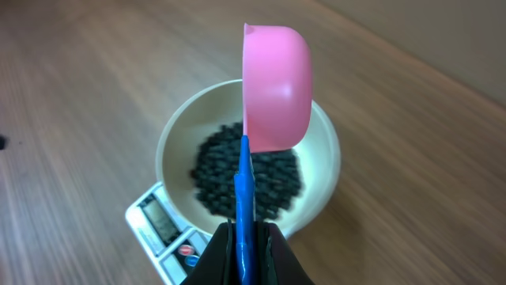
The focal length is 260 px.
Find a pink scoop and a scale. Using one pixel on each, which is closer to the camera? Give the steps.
Pink scoop: at (277, 56), depth ≈ 12.6 cm
Scale: at (172, 242), depth ≈ 28.9 cm
Depths: 12.6 < 28.9
Answer: pink scoop
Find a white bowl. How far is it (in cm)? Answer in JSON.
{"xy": [211, 109], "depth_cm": 29.4}
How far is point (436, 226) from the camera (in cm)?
28.9
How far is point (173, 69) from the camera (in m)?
0.439
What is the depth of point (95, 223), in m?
0.327
